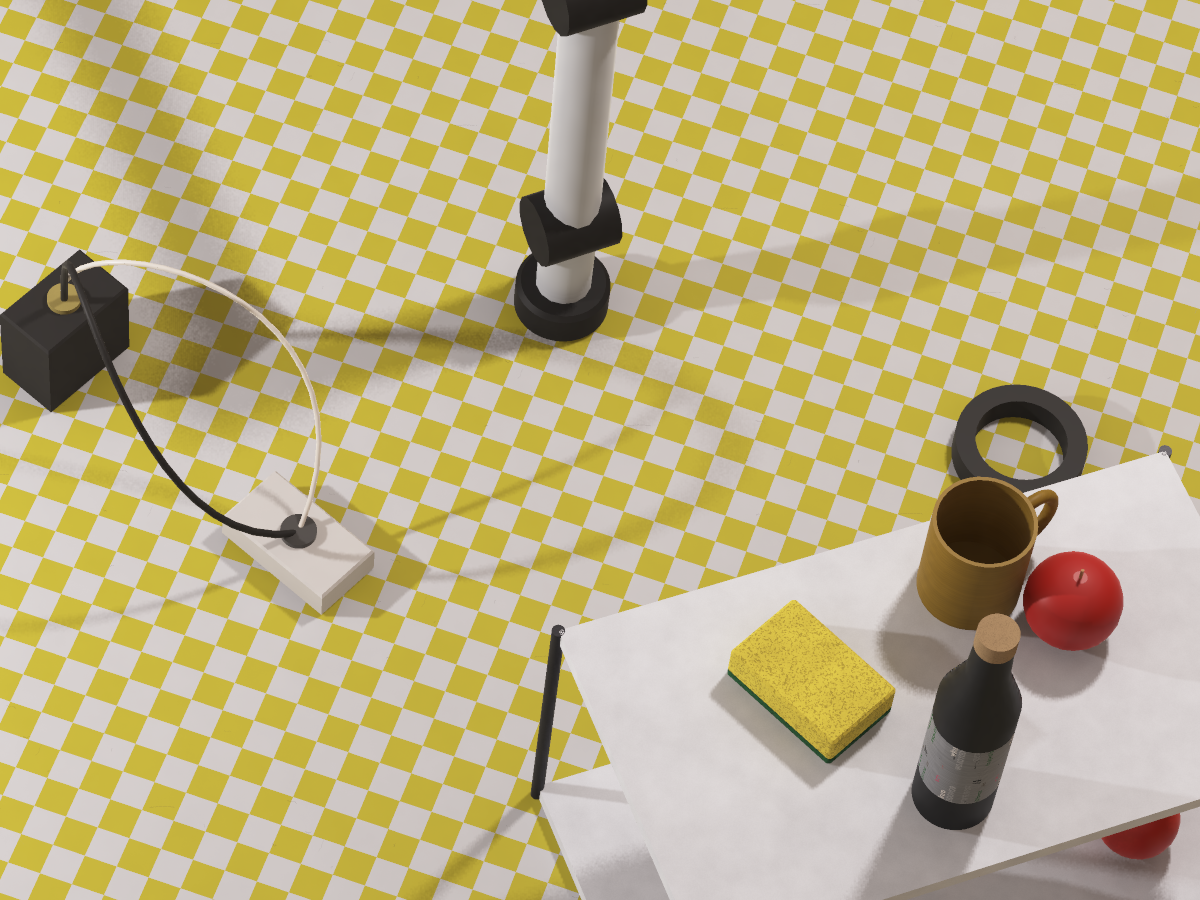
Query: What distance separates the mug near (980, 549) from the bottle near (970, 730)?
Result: 0.27 meters.
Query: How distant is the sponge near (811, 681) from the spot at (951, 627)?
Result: 0.13 meters.
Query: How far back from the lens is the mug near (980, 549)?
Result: 3.55 meters.
